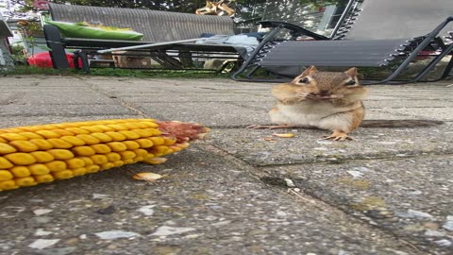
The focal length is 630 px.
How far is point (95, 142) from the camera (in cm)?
42.2
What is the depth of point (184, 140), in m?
0.45
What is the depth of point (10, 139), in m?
0.41
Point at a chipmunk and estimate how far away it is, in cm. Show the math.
Position in the image: (326, 104)
Opposite edges: (273, 94), (441, 123)
Size in pixels = sqrt((441 - 273)**2 + (123 - 94)**2) = 170 px
Actual size ~ 14.0 cm
Distance from the camera = focal length * actual size / size in pixels = 630 * 14.0 / 170 = 51.9 cm
